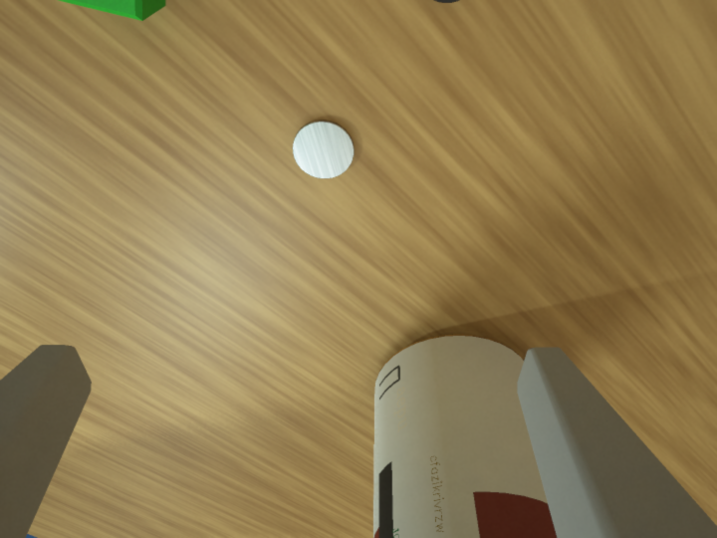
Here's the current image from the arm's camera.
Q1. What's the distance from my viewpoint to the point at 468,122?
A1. about 0.174 metres

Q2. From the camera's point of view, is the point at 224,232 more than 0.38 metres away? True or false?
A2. false

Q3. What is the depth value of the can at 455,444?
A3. about 0.186 metres

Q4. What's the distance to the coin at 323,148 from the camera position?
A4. about 0.179 metres

